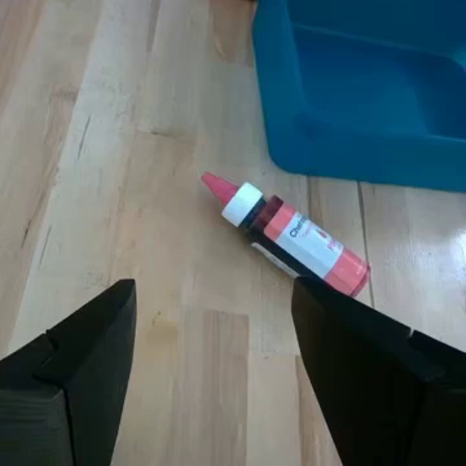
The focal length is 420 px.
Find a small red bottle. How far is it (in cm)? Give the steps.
Location: (291, 240)
Endpoints: (203, 174), (359, 292)
Span in the image = √((359 - 203)² + (292 - 174)²) = 196 px
Physical span ≈ 11.9 cm
Distance from the camera = focal length × physical span / span in the image = 420 × 11.9 / 196 = 25.5 cm
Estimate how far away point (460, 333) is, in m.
0.288
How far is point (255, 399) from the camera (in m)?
0.237
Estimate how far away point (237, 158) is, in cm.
31.0
